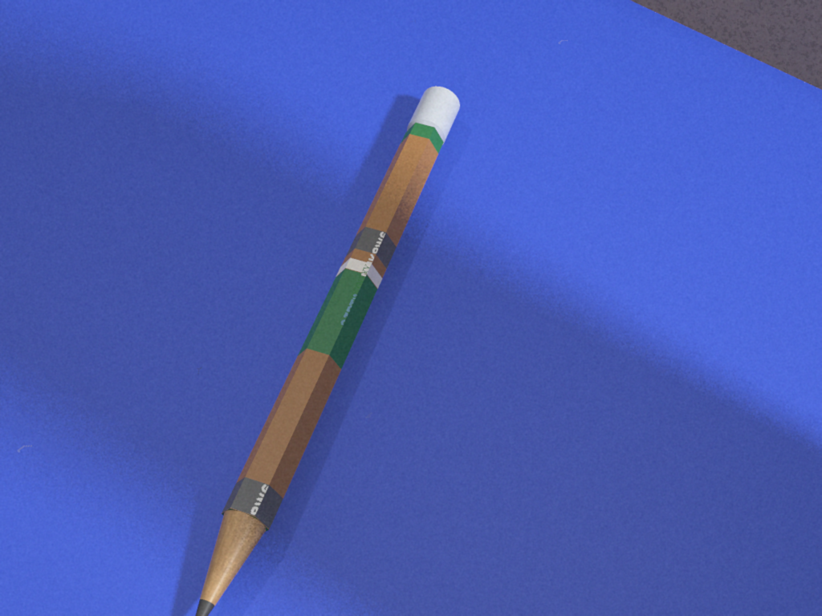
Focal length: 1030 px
dist the pencil located at (327, 346) to the spot at (269, 455)? Answer in mm. No need to be exact. Leave out the unit.
Answer: 26
whether the pencil located at (327, 346) is farther from the viewer than the spot at (367, 161)
Answer: nope
quick check: the spot at (408, 178) or the spot at (269, 455) closer to cam?
Answer: spot at (269, 455)
